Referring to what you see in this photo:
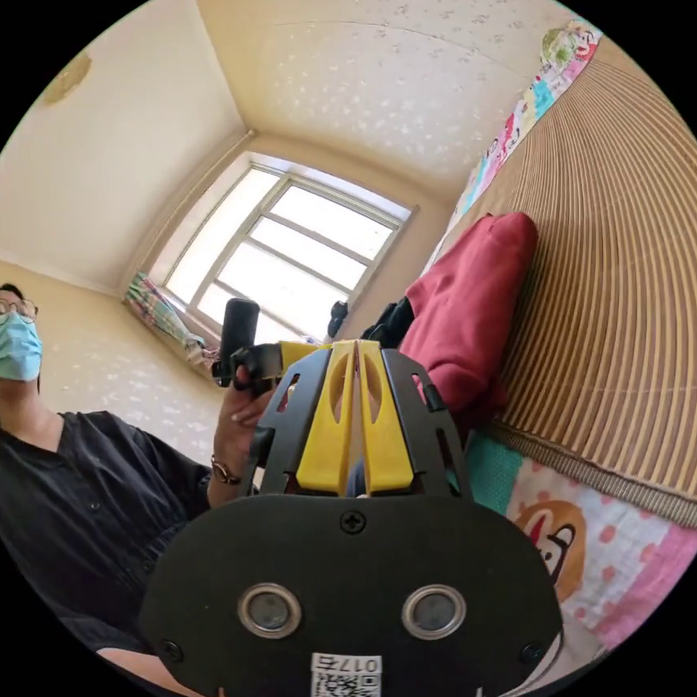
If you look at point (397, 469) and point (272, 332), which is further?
point (272, 332)

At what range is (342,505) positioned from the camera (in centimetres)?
4.8

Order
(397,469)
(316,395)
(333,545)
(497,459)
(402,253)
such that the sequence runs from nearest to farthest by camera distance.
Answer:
(333,545)
(397,469)
(316,395)
(497,459)
(402,253)

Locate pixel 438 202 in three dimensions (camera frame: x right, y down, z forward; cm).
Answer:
(78.5, -127.6, 165.6)

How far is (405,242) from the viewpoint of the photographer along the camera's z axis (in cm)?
169.3

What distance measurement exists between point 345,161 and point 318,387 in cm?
244.7

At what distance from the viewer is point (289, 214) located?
6.666 ft

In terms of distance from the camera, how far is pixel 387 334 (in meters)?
0.794

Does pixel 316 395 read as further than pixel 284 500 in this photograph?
Yes

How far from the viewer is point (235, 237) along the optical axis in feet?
6.664

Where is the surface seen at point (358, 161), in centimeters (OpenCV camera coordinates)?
(9.1, -176.9, 172.5)

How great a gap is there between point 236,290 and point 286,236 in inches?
27.82

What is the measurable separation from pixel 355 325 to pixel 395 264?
22.88 inches

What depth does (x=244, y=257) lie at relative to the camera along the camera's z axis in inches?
79.60

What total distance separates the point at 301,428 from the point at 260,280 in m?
2.170

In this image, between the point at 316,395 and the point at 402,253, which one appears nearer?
the point at 316,395

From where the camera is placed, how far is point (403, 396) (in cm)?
8.5

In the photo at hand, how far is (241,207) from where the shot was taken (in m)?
2.086

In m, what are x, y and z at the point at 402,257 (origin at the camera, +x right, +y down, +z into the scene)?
(0.426, -0.721, 1.687)

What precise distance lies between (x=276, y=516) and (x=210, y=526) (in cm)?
1.8

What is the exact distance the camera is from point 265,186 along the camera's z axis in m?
2.088

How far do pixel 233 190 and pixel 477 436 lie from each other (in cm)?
314.1

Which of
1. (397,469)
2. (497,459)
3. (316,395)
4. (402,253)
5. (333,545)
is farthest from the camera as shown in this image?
(402,253)
